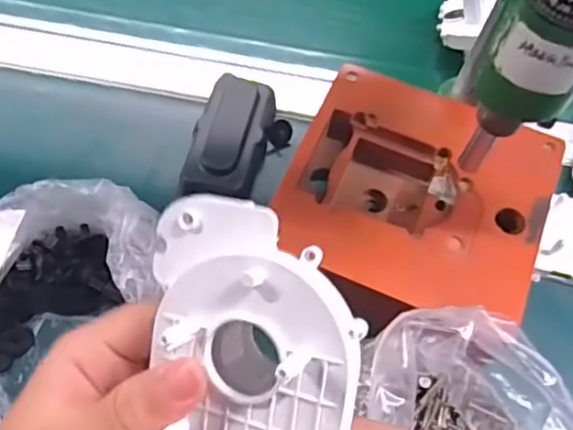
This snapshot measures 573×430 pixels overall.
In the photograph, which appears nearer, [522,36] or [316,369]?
[316,369]

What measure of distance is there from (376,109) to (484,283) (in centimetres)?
13.3

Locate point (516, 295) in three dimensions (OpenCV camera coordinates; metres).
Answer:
(0.123, 0.044, 0.358)

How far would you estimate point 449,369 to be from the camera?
31.3cm

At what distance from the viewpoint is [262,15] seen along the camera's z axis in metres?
1.784

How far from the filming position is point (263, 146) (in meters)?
0.470

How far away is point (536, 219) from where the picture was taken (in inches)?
15.26

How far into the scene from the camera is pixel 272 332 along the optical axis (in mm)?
187

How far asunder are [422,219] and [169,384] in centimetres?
23.9

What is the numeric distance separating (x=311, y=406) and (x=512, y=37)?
17.3 centimetres

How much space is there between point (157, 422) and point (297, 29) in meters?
1.731

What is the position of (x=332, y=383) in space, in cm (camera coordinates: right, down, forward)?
(1.3, 4.8, 18.3)

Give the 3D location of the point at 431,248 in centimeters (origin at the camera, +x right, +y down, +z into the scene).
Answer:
(8.1, 2.0, 37.1)

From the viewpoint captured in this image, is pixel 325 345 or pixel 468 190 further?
pixel 468 190

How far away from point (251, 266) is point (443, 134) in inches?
10.28

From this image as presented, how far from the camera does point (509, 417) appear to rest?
0.308 meters

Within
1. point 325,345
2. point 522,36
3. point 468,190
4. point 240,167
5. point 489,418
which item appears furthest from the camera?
point 240,167

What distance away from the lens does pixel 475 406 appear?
0.313 meters

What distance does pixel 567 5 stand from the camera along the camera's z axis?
0.246 m

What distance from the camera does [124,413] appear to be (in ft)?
0.630

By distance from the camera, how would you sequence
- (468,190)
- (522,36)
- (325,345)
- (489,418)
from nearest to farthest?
(325,345) < (522,36) < (489,418) < (468,190)

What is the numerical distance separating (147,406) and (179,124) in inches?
12.15
